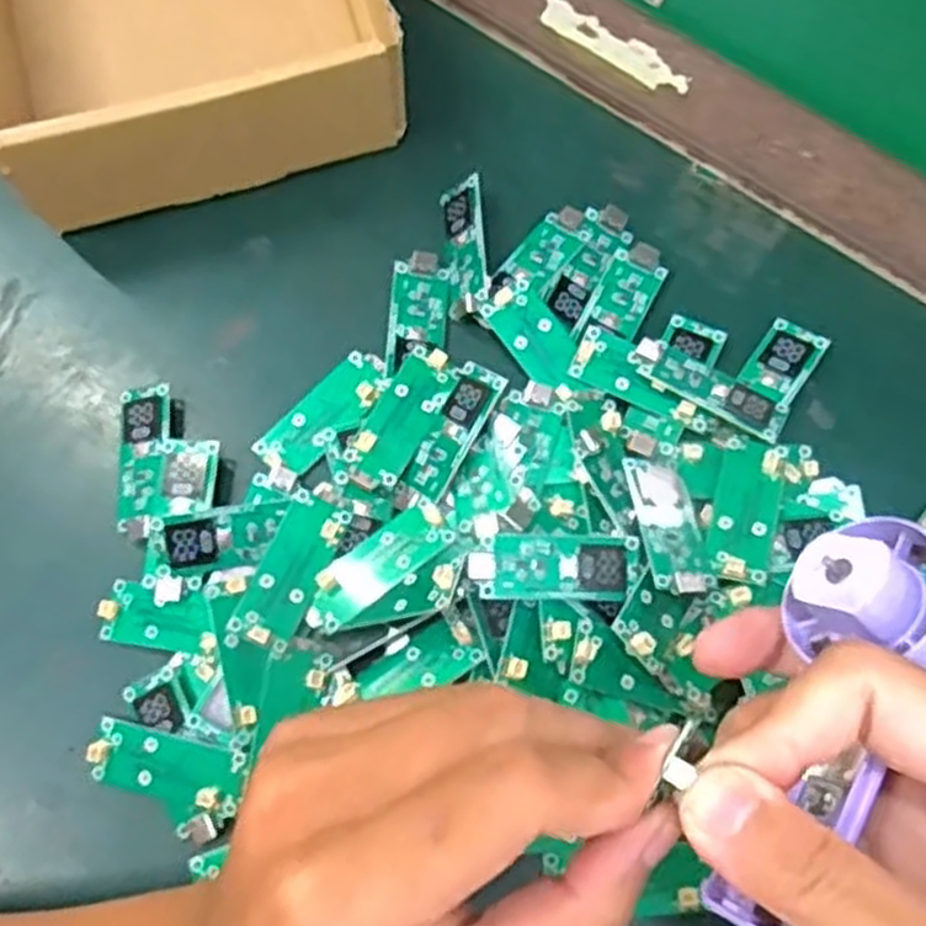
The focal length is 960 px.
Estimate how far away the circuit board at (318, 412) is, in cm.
31.6
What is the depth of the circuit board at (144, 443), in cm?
31.4
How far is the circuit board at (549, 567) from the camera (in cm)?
28.3
